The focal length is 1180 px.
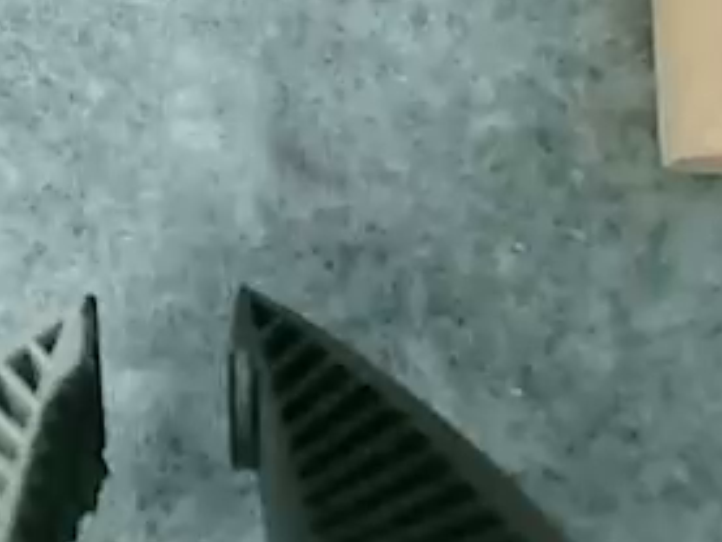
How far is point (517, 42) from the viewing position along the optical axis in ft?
0.60

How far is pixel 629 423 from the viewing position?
18.3cm

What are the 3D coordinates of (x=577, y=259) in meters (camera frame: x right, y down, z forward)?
(0.032, -0.002, 0.184)

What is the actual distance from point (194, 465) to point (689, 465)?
72 mm

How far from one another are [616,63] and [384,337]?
5.5 cm

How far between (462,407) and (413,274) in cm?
2.0

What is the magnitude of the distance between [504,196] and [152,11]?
2.38 inches

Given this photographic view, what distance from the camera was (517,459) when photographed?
181 millimetres

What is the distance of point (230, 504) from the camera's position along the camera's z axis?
176 millimetres

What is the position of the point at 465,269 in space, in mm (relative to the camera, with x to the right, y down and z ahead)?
(15, 0, 180)

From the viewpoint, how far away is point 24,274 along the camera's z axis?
0.17 meters

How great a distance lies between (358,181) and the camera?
0.588 ft

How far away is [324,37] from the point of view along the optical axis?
18.0 cm

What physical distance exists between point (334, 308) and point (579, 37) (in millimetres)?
56

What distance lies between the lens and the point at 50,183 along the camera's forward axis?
17.3 centimetres

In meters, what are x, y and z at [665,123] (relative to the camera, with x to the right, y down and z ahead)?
(0.045, -0.022, 0.183)

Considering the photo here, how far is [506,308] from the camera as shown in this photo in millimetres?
180

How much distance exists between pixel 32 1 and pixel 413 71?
0.194 feet
